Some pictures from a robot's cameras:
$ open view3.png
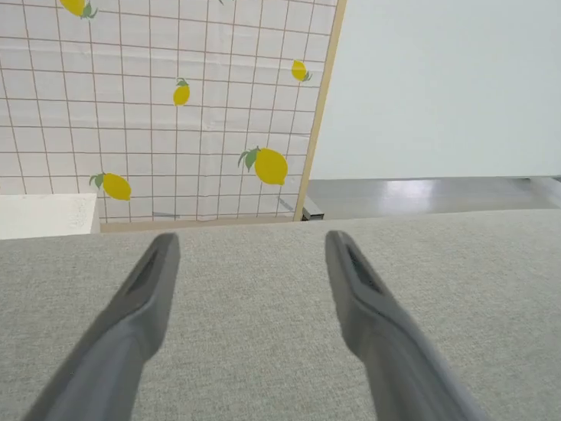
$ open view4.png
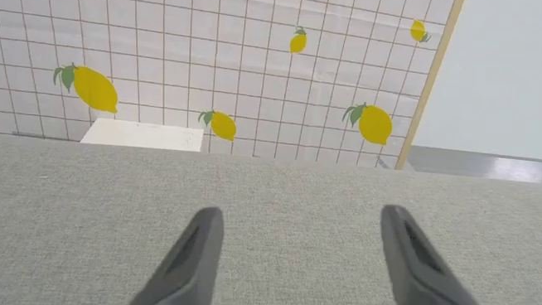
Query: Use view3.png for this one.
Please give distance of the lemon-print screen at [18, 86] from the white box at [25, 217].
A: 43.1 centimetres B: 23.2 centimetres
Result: B
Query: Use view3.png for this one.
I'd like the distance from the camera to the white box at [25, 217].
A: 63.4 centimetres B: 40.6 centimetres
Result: A
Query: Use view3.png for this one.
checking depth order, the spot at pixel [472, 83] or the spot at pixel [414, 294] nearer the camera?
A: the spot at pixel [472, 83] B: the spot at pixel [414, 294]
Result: B
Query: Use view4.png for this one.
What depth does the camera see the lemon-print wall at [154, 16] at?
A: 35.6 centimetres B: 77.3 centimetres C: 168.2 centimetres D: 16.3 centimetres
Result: B
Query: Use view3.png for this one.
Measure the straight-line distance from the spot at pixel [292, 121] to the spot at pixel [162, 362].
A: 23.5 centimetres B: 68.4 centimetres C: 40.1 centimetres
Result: B
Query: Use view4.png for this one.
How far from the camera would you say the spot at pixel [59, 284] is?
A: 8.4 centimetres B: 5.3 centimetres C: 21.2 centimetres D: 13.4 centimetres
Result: C
